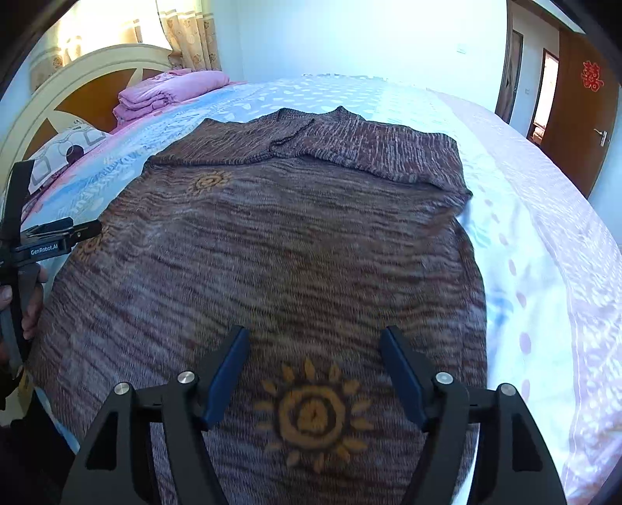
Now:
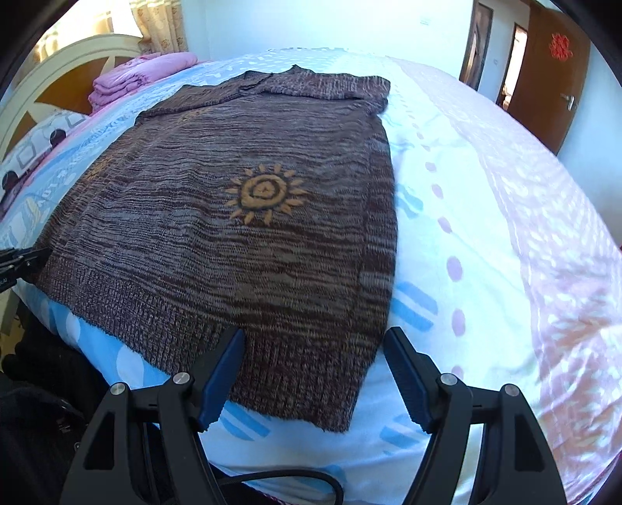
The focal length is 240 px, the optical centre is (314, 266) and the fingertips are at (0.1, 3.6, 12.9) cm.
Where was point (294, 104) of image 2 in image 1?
[349, 189]
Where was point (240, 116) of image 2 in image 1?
[272, 211]
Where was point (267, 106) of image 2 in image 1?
[310, 190]
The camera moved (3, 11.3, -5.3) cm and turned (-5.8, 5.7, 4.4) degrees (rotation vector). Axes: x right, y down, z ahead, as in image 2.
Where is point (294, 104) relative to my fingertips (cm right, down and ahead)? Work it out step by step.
In image 1: (349, 189)
Lens distortion: too large to triangulate
Depth ~ 24.4 cm
Right of the camera ~ -2.4 cm
Down from the camera ~ -19.9 cm
From the fingertips = (right, down, depth) - fingertips = (-2.4, -19.9, 24.4) - (0.1, 3.6, 12.9) = (-2.5, -23.5, 11.5) cm
Would the fingertips close on that exact spot? no
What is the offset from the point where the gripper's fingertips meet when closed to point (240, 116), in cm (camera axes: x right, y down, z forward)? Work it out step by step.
In image 1: (272, 211)
Lens distortion: too large to triangulate
Depth ~ 22.2 cm
Right of the camera ~ -8.3 cm
Down from the camera ~ -17.0 cm
From the fingertips = (right, down, depth) - fingertips = (-8.3, -17.0, 22.2) - (0.1, 3.6, 12.9) = (-8.4, -20.6, 9.3) cm
Would the fingertips close on that exact spot? no
